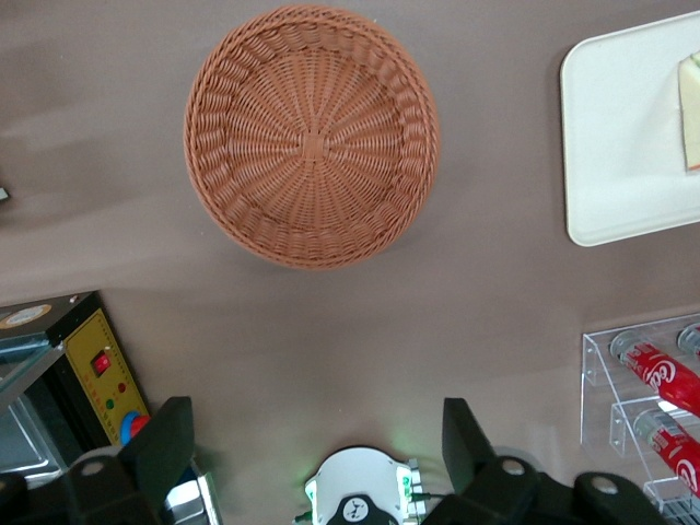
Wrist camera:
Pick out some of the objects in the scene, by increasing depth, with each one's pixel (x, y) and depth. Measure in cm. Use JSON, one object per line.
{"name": "black and yellow machine", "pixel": [69, 389], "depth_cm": 51.4}
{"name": "round wicker basket", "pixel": [312, 138], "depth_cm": 52.2}
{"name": "red soda bottle", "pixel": [674, 382], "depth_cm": 54.8}
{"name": "red soda bottle", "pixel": [677, 448], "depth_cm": 55.1}
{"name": "white rectangular tray", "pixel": [627, 176], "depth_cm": 56.8}
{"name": "clear acrylic rack", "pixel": [613, 396], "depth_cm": 70.5}

